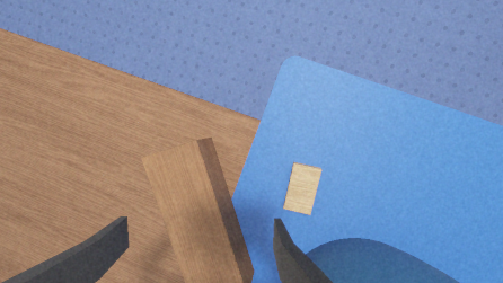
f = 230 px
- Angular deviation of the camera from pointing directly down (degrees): 10 degrees
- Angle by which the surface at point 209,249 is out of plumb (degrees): 90 degrees
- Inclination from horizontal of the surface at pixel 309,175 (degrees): 0 degrees
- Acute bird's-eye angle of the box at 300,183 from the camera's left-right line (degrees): 79 degrees
